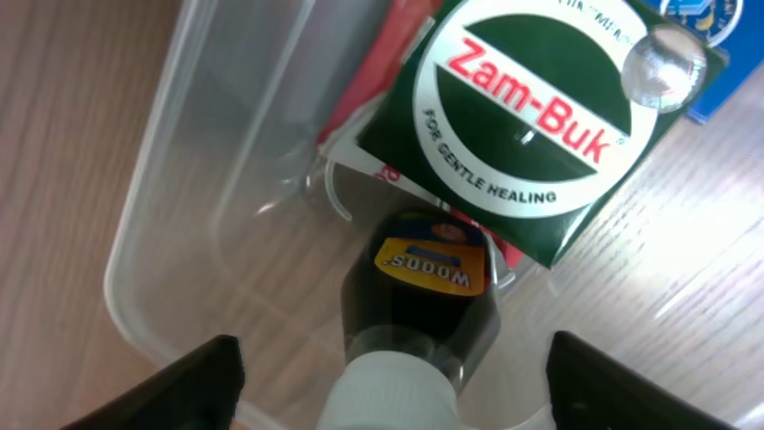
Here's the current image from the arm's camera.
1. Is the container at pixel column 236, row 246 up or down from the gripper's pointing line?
down
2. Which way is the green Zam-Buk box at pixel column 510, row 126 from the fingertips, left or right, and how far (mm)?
30 right
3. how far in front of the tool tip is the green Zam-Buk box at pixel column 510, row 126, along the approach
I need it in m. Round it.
0.02
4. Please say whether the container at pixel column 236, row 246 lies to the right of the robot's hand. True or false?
False.
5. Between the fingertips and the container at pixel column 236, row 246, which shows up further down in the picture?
The fingertips.
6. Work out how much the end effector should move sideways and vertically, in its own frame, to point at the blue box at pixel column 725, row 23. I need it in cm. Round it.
10 right, then 7 up
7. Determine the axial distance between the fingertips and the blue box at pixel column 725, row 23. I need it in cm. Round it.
5
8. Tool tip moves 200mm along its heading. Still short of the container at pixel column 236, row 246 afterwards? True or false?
False.
